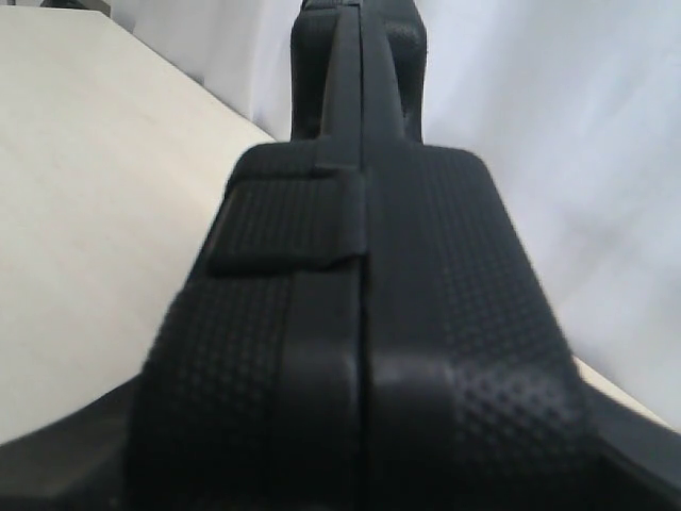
Operator: Tell me the depth offset from pixel (50, 350) to pixel (216, 73). Report lengths in millimetres. No need to be exact.
Robot: around 349 mm
Operator: Depth of pixel (436, 71) from the viewer (millimetres)? No need to be exact.
Robot: around 499 mm
Operator: Estimate depth: pixel (115, 185). Report lengths in millimetres. No need to be exact.
Robot: around 421 mm
Operator: please estimate depth for pixel (613, 220)
Report lengths in millimetres. No need to be exact.
Robot: around 455 mm
